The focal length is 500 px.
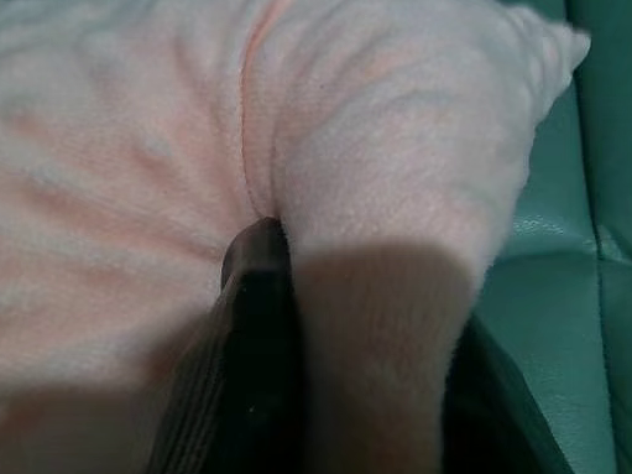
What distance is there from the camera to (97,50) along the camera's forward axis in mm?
107

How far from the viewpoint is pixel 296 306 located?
0.07 meters

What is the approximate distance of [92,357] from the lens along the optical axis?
0.08m

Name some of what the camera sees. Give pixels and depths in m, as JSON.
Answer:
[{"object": "pillow", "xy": [139, 141], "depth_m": 0.097}]

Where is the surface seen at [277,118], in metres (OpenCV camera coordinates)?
(-0.007, -0.022, 0.094)

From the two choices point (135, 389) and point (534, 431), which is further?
point (135, 389)

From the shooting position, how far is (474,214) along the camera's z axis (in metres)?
0.07

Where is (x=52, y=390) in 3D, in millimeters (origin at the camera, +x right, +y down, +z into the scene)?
(-43, 25, 82)

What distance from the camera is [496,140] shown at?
3.14 inches

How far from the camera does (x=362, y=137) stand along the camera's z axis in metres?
0.07

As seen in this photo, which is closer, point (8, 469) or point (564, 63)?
point (8, 469)

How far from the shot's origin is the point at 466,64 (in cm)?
8.7

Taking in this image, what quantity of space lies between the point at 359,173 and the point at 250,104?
0.131ft

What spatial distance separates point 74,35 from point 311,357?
9.5 cm

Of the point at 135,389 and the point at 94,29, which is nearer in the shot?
the point at 135,389

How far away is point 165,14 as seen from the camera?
11.4 cm

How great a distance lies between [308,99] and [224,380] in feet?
0.17
